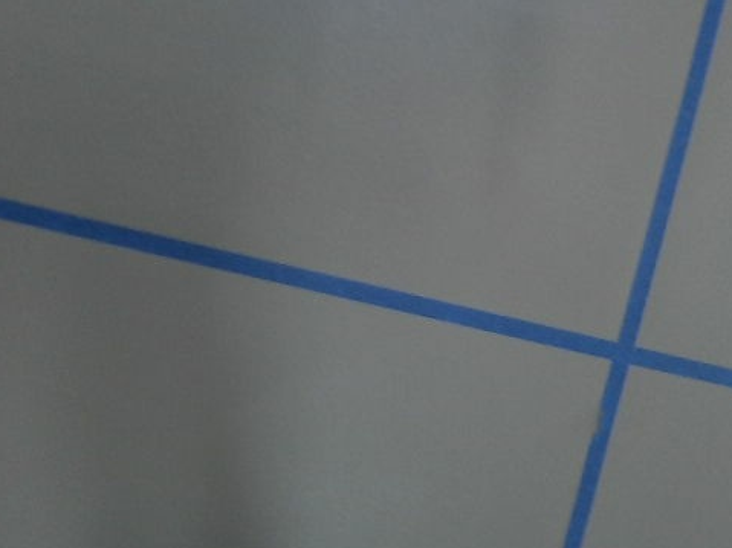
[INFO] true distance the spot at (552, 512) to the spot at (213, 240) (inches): 8.8
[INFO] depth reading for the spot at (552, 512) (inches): 14.7
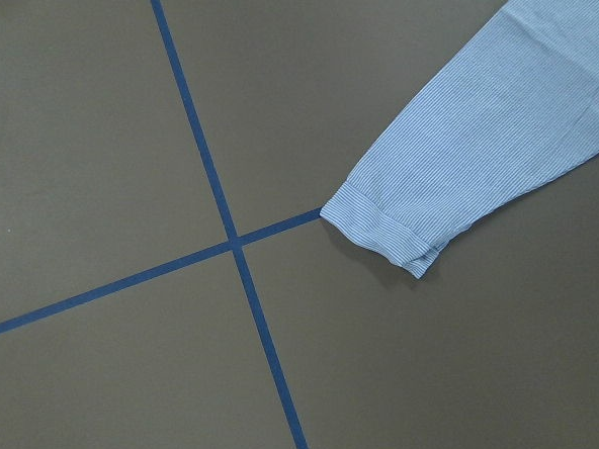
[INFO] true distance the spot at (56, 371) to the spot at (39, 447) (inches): 2.8
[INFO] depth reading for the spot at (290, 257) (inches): 18.0
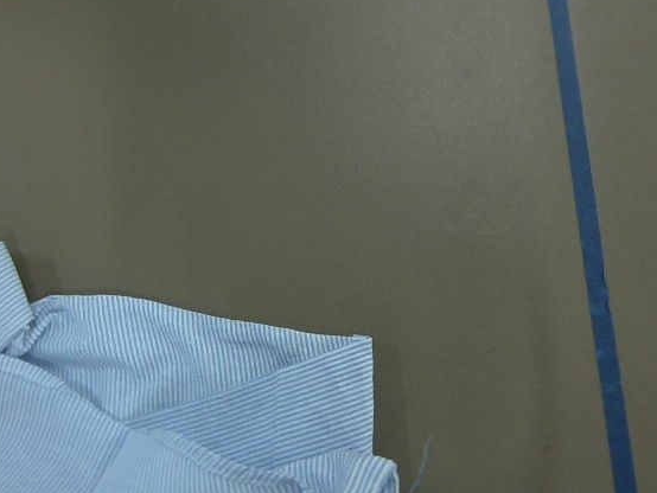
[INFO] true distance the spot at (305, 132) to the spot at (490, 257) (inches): 4.8
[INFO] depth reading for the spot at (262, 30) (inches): 12.6
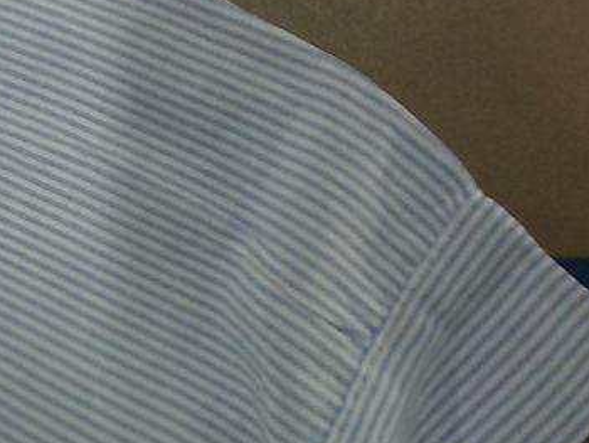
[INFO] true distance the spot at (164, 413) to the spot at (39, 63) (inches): 3.2
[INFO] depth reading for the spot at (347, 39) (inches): 6.8
